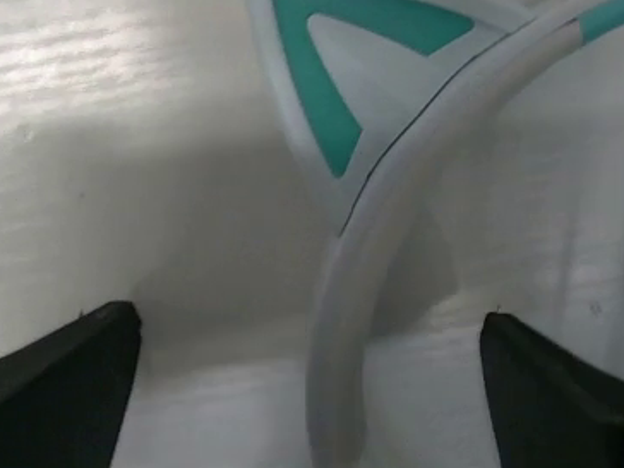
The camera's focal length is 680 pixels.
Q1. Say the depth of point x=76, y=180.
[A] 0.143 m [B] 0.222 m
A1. A

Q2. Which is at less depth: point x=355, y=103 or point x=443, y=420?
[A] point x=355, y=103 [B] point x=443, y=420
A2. A

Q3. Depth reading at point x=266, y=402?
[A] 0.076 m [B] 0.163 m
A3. B

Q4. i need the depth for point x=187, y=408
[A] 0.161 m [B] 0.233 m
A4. A

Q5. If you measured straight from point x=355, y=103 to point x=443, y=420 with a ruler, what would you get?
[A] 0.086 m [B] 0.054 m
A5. A

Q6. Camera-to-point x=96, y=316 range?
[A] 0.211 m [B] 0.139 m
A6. B

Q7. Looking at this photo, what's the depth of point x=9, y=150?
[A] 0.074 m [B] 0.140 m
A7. B

